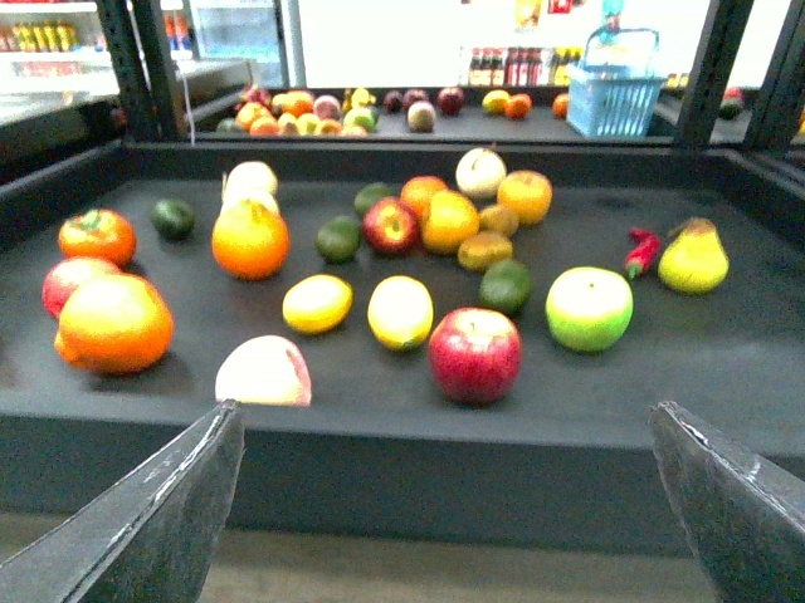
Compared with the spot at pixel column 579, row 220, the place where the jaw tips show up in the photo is lower.
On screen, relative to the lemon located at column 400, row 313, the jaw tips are lower.
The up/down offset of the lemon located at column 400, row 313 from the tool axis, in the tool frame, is 0.187 m down.
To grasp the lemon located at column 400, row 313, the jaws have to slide left.
